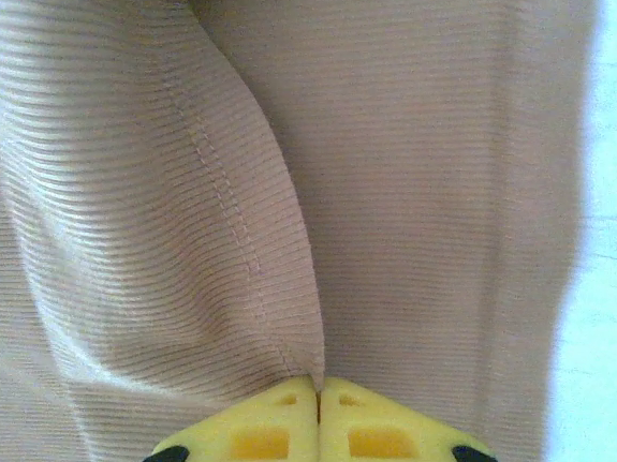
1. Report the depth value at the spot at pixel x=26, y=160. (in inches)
I'd say 3.2in.
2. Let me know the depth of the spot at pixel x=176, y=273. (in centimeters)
9.4cm or so.
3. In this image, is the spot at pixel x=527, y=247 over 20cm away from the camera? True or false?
False.
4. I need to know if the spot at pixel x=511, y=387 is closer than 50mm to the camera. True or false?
False.
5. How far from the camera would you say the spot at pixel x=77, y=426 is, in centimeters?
Depth: 12.8cm.
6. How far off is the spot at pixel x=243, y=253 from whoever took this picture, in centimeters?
Maybe 9.7cm.
